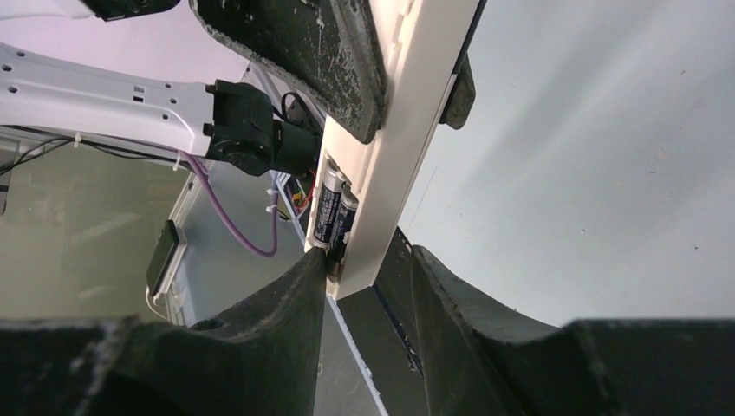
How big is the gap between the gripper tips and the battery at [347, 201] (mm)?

roughly 38 mm

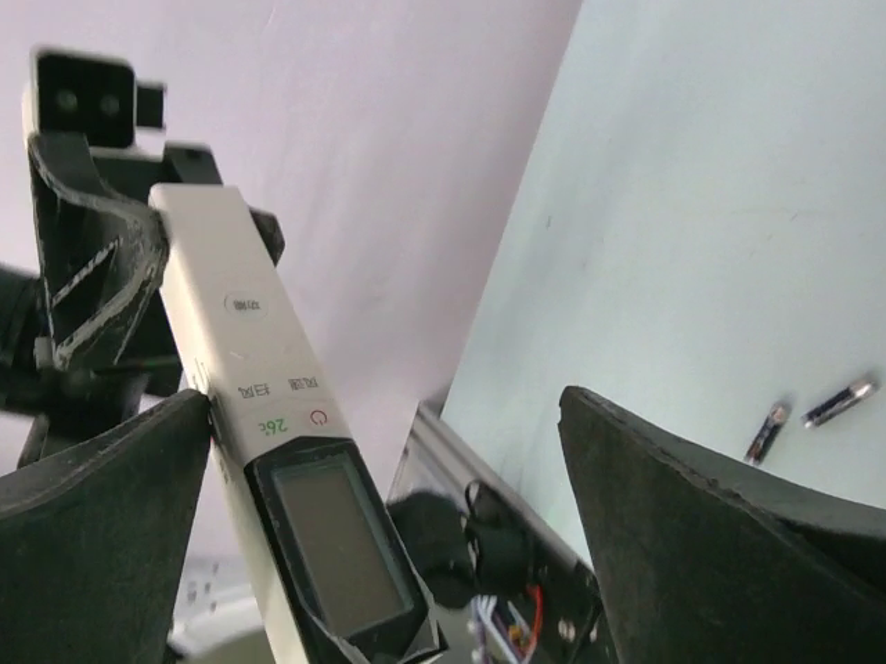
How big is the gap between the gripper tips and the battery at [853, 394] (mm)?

roughly 330 mm

